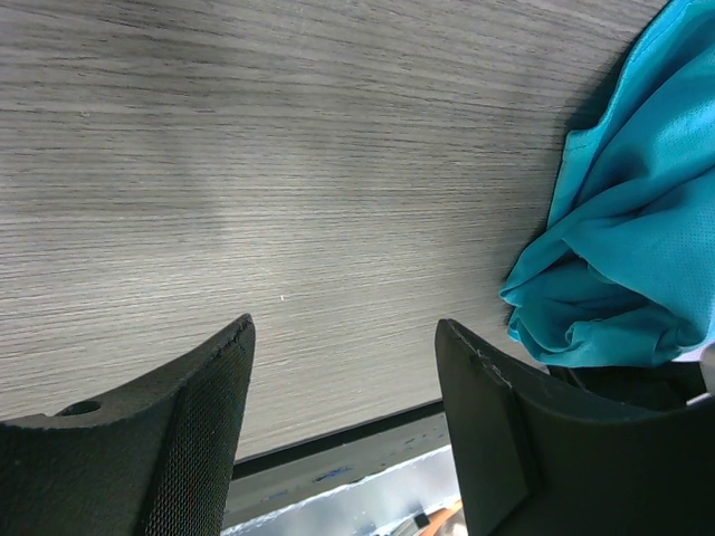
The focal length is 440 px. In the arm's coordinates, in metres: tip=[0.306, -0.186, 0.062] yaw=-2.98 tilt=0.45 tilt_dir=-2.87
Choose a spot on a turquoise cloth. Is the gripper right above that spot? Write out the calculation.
Turquoise cloth: at (611, 276)
Going straight down, the gripper lands at: (296, 234)
Offset right in the image ≈ 0.146 m
Offset up in the image ≈ -0.042 m
Image right, in the arm's axes = (cos(yaw), sin(yaw)) = (cos(-2.98), sin(-2.98)) = (-0.987, -0.161)
Image up, in the arm's axes = (-sin(yaw), cos(yaw)) = (0.161, -0.987)
Move = offset right * image right + offset up * image up = 0.146 * (-0.987, -0.161) + (-0.042) * (0.161, -0.987) = (-0.151, 0.018) m
New position = tip + move = (0.306, -0.186) + (-0.151, 0.018) = (0.155, -0.168) m
Distance to move = sqrt((-0.151)^2 + 0.018^2) = 0.152 m
Lined up (within 0.02 m)? 0.152 >= 0.02, so no
